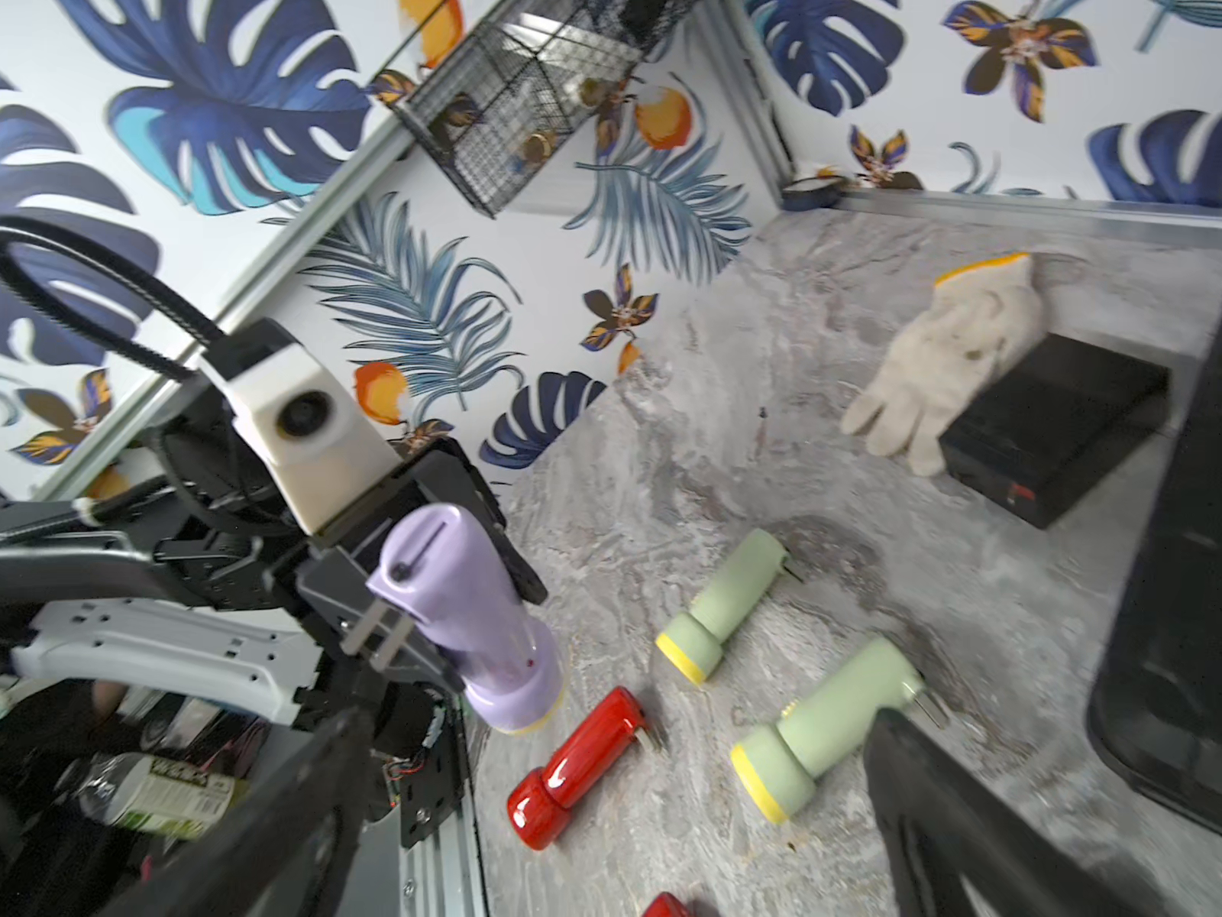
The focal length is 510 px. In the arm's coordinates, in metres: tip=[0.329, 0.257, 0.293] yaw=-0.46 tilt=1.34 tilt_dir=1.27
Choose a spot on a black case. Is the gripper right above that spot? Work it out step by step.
Black case: at (1068, 412)
Where the gripper would land: below the picture
Offset right in the picture ≈ 0.176 m
Offset up in the picture ≈ 0.212 m
Picture right, in the arm's axes = (cos(yaw), sin(yaw)) = (cos(-0.46), sin(-0.46)) = (0.896, -0.444)
Picture up, in the arm's axes = (-sin(yaw), cos(yaw)) = (0.444, 0.896)
Move = offset right * picture right + offset up * picture up = 0.176 * (0.896, -0.444) + 0.212 * (0.444, 0.896) = (0.252, 0.112) m
New position = tip + move = (0.329, 0.257) + (0.252, 0.112) = (0.581, 0.369) m
Length of the move = sqrt(0.252^2 + 0.112^2) = 0.276 m
Lined up (within 0.02 m)? 0.276 >= 0.02, so no
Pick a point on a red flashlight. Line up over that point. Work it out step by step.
Red flashlight: at (548, 791)
Where the gripper would land: below the picture
Offset right in the picture ≈ -0.232 m
Offset up in the picture ≈ 0.087 m
Picture right, in the arm's axes = (cos(yaw), sin(yaw)) = (cos(-0.46), sin(-0.46)) = (0.896, -0.444)
Picture up, in the arm's axes = (-sin(yaw), cos(yaw)) = (0.444, 0.896)
Move = offset right * picture right + offset up * picture up = -0.232 * (0.896, -0.444) + 0.087 * (0.444, 0.896) = (-0.169, 0.181) m
New position = tip + move = (0.329, 0.257) + (-0.169, 0.181) = (0.160, 0.438) m
Length of the move = sqrt((-0.169)^2 + 0.181^2) = 0.248 m
Lined up before moving (within 0.02 m)? 0.248 >= 0.02, so no
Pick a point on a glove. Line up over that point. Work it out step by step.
Glove: at (981, 326)
Where the gripper would land: below the picture
Offset right in the picture ≈ 0.181 m
Offset up in the picture ≈ 0.331 m
Picture right, in the arm's axes = (cos(yaw), sin(yaw)) = (cos(-0.46), sin(-0.46)) = (0.896, -0.444)
Picture up, in the arm's axes = (-sin(yaw), cos(yaw)) = (0.444, 0.896)
Move = offset right * picture right + offset up * picture up = 0.181 * (0.896, -0.444) + 0.331 * (0.444, 0.896) = (0.309, 0.216) m
New position = tip + move = (0.329, 0.257) + (0.309, 0.216) = (0.638, 0.473) m
Length of the move = sqrt(0.309^2 + 0.216^2) = 0.377 m
Lined up before moving (within 0.02 m)? 0.377 >= 0.02, so no
